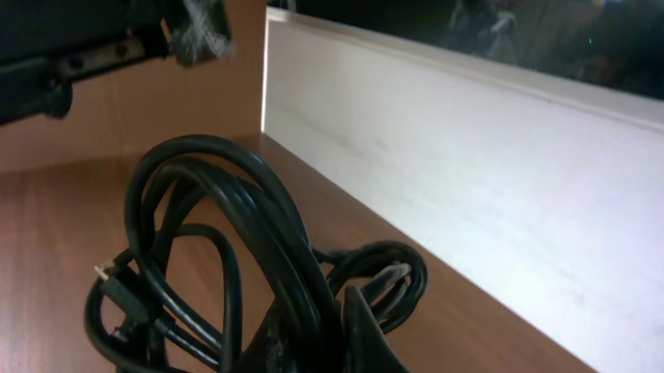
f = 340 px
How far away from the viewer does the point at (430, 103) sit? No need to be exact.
65 cm.
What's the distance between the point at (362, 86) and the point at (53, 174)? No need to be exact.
76 cm.
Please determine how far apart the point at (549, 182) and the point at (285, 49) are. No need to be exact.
76 cm.
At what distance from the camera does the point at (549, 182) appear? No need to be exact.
52 cm.
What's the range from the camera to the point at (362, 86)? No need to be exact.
78 cm.
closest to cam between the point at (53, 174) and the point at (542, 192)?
The point at (542, 192).
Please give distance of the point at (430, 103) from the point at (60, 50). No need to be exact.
60 cm.
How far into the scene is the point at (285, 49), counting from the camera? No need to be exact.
97 cm.
